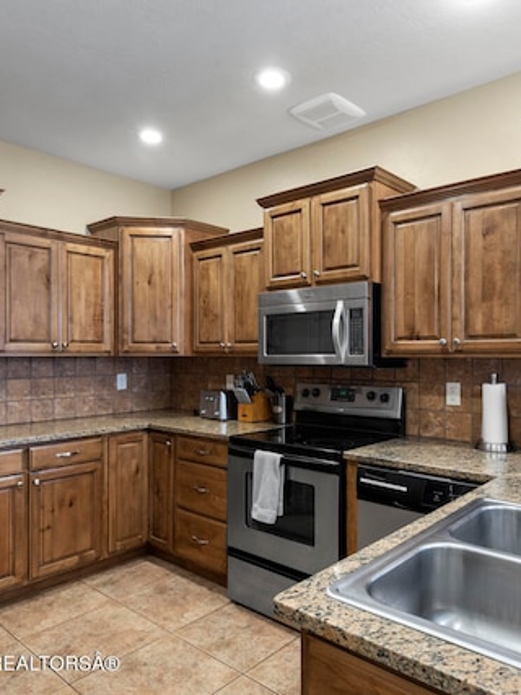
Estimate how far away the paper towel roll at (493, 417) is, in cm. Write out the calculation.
Opposite edges: (494, 382), (494, 452)
Actual size ≈ 33.6 cm
Apparent size = 452 - 382 = 70 px
Focal length ≈ 520 px
Depth = focal length * actual size / apparent size = 520 * 33.6 / 70 = 249.6 cm
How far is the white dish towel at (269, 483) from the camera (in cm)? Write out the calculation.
Opposite edges: (269, 451), (266, 524)
Actual size ≈ 37.4 cm
Apparent size = sqrt((269 - 266)^2 + (524 - 451)^2) = 73 px
Depth = focal length * actual size / apparent size = 520 * 37.4 / 73 = 266.4 cm
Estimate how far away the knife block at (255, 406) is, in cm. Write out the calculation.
Opposite edges: (237, 406), (270, 406)
Actual size ≈ 22.4 cm
Apparent size = 270 - 237 = 33 px
Depth = focal length * actual size / apparent size = 520 * 22.4 / 33 = 353.0 cm
